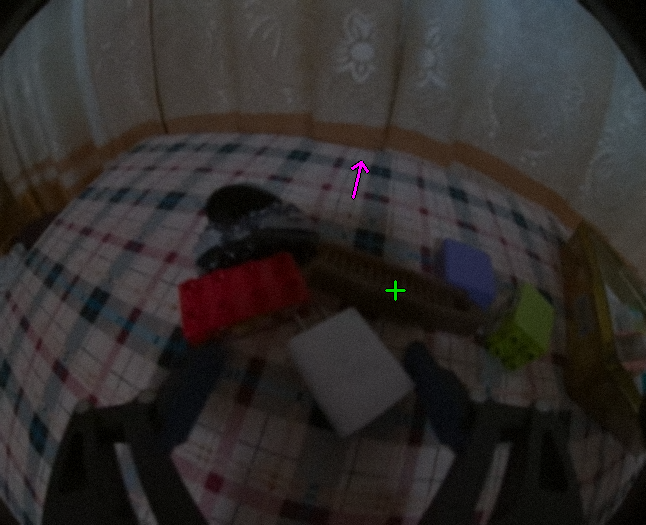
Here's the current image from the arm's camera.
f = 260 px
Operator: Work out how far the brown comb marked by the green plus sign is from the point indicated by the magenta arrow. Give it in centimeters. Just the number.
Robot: 17.9
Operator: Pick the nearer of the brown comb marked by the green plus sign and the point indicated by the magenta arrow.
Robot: brown comb marked by the green plus sign
